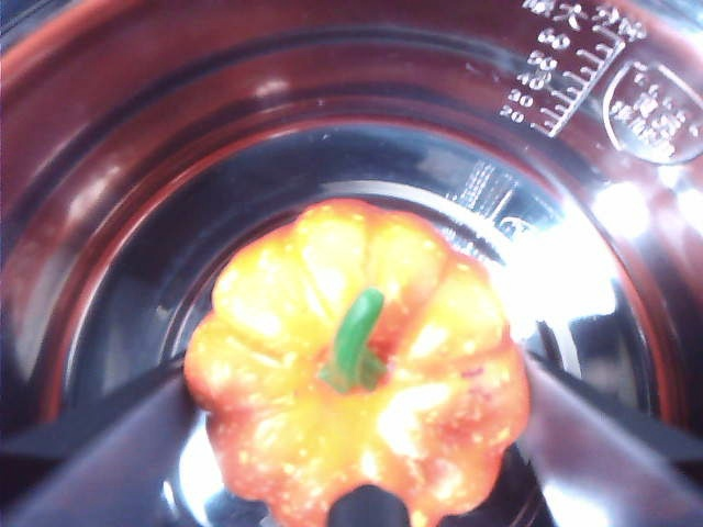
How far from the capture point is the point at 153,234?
16.9 cm

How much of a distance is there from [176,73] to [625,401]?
0.559ft

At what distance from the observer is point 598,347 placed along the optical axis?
0.551 feet

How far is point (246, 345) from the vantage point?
0.105m

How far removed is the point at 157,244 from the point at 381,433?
10.9 cm

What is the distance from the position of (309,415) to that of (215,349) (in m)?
0.024

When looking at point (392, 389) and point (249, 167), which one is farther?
point (249, 167)

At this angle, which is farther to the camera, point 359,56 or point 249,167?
point 249,167

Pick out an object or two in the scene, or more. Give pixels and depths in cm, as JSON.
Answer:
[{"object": "pumpkin", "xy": [356, 369], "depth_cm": 9.6}]

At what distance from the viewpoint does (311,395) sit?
4.13 inches

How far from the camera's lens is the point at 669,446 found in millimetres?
85

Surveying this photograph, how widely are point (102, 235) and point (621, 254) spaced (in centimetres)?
16.5

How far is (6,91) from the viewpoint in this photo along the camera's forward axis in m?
0.114

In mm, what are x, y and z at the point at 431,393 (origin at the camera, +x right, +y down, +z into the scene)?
(15, 27, 103)

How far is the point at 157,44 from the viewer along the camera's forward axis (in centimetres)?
12.9

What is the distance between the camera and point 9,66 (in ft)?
0.367

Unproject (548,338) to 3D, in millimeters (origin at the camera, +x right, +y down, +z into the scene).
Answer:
(67, 28, 178)

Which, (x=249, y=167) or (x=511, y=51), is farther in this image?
(x=249, y=167)
